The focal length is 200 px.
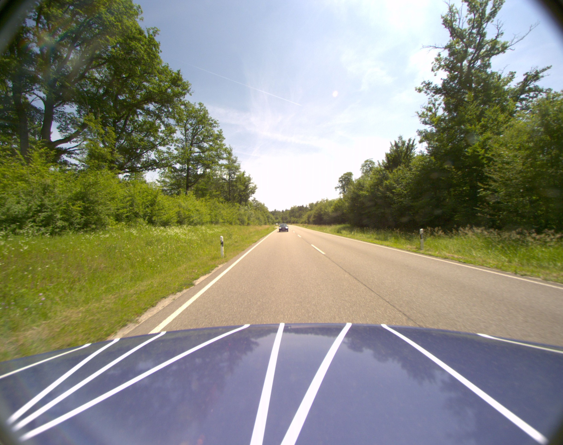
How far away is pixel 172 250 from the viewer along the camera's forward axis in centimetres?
1058

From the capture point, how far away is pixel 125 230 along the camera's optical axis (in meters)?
11.8

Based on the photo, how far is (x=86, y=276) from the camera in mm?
6381

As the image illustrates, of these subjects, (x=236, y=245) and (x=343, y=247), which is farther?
(x=236, y=245)

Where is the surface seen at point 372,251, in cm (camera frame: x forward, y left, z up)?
(1078, -491, -144)

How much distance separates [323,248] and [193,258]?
7590 mm

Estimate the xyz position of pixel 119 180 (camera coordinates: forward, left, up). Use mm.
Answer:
(17274, 14261, 3836)

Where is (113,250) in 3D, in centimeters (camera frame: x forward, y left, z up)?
(824, 704, -107)

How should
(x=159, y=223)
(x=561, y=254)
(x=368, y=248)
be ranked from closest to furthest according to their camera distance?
(x=561, y=254)
(x=368, y=248)
(x=159, y=223)

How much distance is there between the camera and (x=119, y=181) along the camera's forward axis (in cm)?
1729

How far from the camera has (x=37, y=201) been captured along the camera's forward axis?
7.71 metres

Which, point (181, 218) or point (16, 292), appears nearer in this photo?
point (16, 292)

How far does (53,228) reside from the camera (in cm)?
823

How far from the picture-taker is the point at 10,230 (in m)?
6.80

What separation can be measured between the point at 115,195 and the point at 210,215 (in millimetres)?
13504

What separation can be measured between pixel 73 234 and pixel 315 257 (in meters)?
10.9

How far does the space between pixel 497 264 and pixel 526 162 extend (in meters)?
6.38

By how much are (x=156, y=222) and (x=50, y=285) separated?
370 inches

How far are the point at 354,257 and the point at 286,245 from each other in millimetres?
6265

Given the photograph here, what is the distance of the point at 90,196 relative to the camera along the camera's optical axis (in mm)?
9608

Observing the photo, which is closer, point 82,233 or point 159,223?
point 82,233

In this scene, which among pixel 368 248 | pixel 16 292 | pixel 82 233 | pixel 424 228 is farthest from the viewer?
pixel 424 228

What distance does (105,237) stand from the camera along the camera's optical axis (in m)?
9.35
